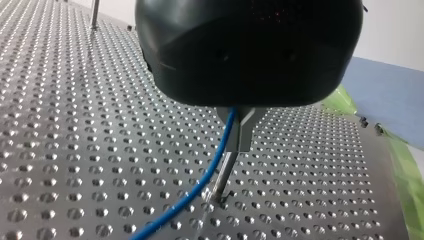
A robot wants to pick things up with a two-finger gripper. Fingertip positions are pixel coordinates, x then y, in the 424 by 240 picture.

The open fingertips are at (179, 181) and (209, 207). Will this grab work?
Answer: Yes

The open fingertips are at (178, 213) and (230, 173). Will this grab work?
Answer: Yes

